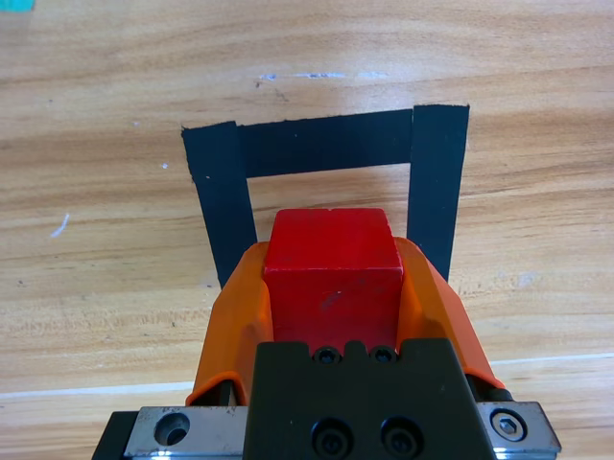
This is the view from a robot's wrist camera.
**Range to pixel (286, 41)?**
121 millimetres.

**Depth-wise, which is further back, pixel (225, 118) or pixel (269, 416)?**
Pixel (225, 118).

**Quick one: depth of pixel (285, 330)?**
117 millimetres.

